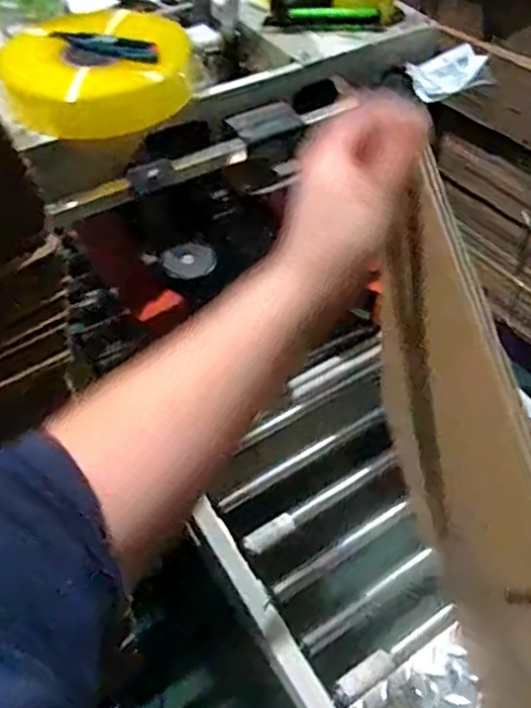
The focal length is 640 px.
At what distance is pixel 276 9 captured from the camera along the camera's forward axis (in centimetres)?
92.4

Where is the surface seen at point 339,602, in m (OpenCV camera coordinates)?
(0.102, 0.343, 0.894)

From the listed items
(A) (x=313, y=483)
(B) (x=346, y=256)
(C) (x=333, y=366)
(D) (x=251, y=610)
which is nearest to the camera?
(B) (x=346, y=256)

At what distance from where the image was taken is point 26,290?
485 millimetres

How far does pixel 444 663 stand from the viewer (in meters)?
0.833

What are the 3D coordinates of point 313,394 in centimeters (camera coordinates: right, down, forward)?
(8.0, 6.7, 106.2)

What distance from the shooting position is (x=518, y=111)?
3.970ft

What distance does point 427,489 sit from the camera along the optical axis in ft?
3.209

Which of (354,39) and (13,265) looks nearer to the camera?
(13,265)

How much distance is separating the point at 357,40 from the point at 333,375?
51.4 cm

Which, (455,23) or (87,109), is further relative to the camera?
(455,23)

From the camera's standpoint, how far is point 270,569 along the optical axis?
90.7 centimetres

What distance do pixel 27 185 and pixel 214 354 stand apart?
0.199 metres

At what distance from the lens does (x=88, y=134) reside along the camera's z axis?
2.467ft

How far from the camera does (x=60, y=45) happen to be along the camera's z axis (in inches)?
30.21

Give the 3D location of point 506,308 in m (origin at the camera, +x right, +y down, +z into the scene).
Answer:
(0.560, -0.107, 1.482)

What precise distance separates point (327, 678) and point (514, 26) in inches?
43.59

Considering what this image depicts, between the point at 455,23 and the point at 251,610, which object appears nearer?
the point at 251,610

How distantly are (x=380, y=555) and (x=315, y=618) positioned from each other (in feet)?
0.434

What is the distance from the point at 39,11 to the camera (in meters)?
0.805

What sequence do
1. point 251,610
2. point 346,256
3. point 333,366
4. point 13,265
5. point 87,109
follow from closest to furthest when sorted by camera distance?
1. point 346,256
2. point 13,265
3. point 87,109
4. point 251,610
5. point 333,366

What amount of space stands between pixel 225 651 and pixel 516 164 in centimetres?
114.6

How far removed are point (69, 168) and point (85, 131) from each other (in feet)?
0.168
